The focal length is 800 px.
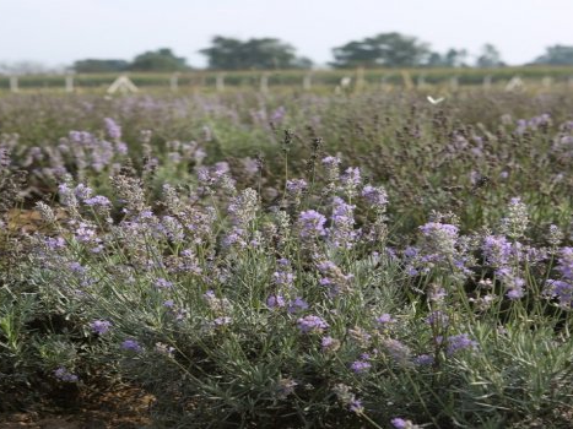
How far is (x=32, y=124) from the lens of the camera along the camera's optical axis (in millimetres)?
7108

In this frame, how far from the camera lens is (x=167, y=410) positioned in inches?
98.2

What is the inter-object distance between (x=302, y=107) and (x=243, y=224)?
18.5 ft

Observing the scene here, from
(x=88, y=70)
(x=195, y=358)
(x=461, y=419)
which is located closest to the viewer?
(x=461, y=419)

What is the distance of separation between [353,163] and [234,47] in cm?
7075

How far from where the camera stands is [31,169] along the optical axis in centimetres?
619

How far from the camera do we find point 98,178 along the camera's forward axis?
5488 mm

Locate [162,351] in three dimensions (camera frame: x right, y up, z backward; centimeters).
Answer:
(-34, -38, -220)

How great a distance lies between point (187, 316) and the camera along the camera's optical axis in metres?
2.45

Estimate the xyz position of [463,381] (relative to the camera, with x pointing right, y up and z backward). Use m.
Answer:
(0.49, -0.46, -2.25)

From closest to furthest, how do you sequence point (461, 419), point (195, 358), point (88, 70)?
point (461, 419), point (195, 358), point (88, 70)

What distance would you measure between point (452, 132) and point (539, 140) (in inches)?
70.8

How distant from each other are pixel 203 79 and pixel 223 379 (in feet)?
38.2

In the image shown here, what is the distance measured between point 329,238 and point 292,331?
0.53m

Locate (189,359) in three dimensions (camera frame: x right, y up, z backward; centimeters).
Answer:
(-29, -44, -240)

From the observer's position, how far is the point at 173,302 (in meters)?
2.50

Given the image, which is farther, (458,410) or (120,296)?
(120,296)

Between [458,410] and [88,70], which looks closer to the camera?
[458,410]

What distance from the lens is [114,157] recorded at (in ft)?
19.8

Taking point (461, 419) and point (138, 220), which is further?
point (138, 220)

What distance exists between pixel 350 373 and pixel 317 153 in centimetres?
92

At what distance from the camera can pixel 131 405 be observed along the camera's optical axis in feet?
9.57

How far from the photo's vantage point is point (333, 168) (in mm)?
2821
